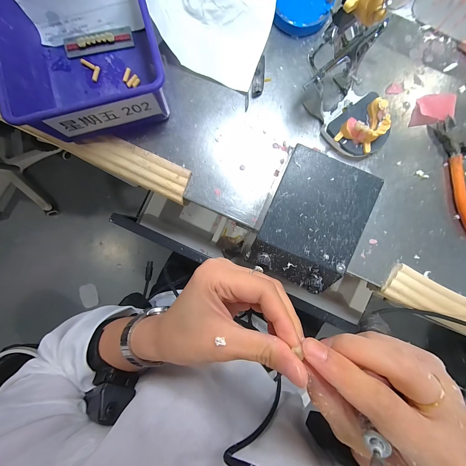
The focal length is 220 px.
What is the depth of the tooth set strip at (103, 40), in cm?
26.5
